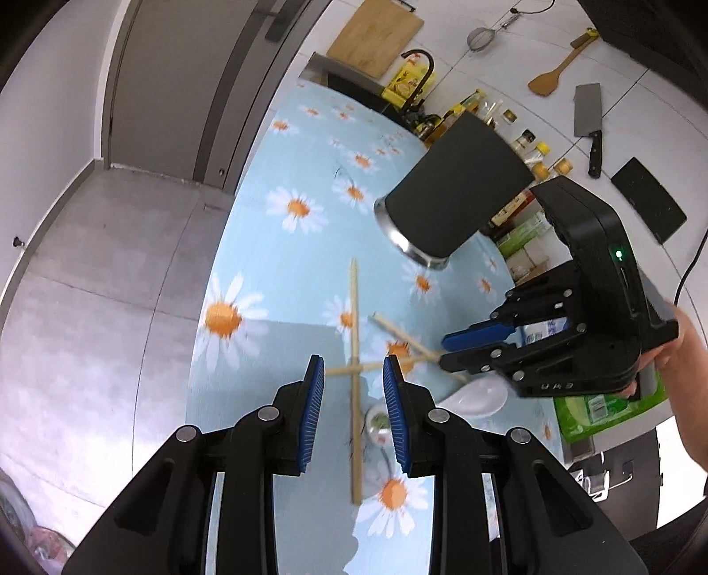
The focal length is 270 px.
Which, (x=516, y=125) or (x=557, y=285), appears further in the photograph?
(x=516, y=125)

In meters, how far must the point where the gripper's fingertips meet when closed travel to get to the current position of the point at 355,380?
0.053

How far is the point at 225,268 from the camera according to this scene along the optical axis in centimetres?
16.9

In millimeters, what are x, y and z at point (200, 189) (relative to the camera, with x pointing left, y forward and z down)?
(868, 1275, -597)

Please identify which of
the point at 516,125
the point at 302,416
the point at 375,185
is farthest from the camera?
the point at 516,125

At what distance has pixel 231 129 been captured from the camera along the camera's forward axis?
3.419ft

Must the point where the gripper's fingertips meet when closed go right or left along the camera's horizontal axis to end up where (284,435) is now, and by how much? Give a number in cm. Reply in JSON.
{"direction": "left", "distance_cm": 2.0}

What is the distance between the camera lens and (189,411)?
0.113 m

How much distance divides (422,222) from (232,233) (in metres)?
0.188

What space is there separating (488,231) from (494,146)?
33.9 centimetres

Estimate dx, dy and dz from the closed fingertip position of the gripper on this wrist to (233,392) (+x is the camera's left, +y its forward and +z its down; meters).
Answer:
(0.066, 0.002, 0.018)

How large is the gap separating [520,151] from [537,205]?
0.553ft

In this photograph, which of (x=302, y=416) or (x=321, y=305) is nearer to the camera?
(x=302, y=416)

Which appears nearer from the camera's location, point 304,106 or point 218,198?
point 304,106

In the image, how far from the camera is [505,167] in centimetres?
20.6

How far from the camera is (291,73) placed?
0.849m

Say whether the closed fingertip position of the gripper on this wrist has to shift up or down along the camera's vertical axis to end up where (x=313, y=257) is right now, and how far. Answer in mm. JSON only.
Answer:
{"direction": "up", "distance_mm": 66}

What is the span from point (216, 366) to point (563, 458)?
18.97 inches

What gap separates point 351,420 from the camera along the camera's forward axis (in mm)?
160

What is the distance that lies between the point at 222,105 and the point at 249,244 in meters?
1.234

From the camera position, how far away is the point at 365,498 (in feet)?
0.439

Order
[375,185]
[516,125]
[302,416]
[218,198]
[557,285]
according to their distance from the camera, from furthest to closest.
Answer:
[218,198]
[516,125]
[375,185]
[557,285]
[302,416]

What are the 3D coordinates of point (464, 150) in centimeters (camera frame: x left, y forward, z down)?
(-10.3, 21.8, -13.8)

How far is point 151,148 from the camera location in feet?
3.261

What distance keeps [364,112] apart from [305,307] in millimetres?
626

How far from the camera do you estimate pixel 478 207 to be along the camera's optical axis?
0.246 m

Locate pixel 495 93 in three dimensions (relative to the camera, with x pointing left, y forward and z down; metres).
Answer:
(-0.455, 0.617, -0.654)
